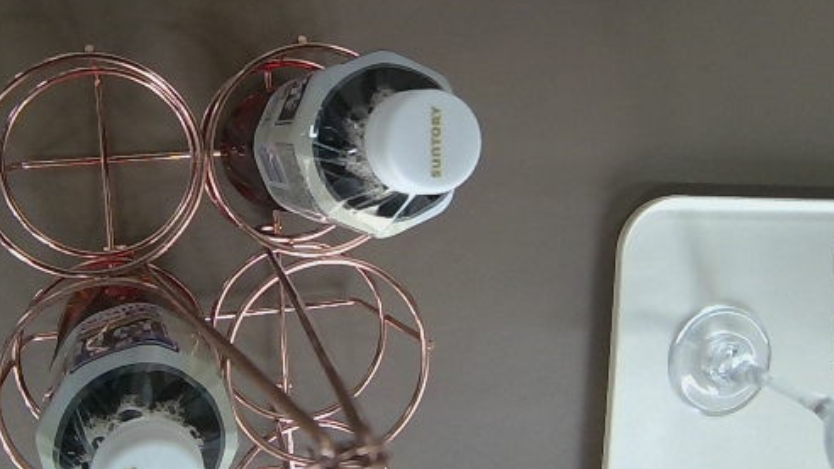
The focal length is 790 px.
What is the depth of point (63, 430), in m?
0.244
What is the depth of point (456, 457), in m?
0.466
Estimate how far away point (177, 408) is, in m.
0.245
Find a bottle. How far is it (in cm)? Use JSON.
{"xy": [134, 435], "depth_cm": 21.7}
